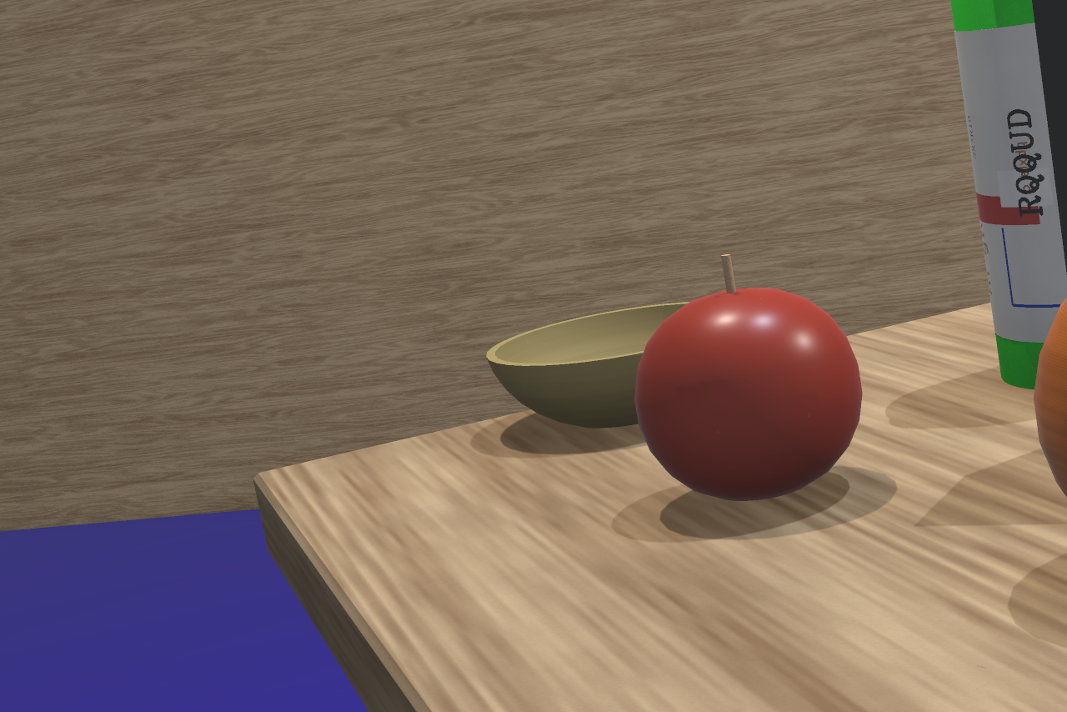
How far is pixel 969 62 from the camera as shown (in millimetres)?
579

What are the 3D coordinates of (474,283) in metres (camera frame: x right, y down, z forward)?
(-0.123, -0.151, 4.046)

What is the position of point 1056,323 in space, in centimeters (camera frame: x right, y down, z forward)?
(10.9, -0.7, 40.2)

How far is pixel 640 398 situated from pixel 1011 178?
14.4 cm

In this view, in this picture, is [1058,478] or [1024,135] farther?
[1024,135]

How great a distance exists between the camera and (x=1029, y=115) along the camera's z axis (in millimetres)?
564

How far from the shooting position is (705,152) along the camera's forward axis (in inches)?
150.62

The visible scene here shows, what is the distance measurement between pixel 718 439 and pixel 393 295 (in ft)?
11.92

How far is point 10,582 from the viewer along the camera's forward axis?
407.8cm

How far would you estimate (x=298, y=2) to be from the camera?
13.211 ft

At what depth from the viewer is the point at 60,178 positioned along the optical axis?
14.118 ft

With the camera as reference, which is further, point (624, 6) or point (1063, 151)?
point (624, 6)

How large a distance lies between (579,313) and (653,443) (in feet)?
11.40

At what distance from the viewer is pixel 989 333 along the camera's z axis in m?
0.68

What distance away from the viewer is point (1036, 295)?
0.58 metres

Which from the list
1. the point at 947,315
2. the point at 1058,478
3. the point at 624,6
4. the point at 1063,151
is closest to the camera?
the point at 1058,478

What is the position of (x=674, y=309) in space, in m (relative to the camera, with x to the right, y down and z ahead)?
(0.050, -0.016, 0.685)

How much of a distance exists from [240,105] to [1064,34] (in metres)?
3.75

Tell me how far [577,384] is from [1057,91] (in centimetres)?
19.0

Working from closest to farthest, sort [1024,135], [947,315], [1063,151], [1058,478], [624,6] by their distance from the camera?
1. [1058,478]
2. [1063,151]
3. [1024,135]
4. [947,315]
5. [624,6]

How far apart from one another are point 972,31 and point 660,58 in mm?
3277

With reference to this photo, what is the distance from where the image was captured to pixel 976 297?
3722 mm
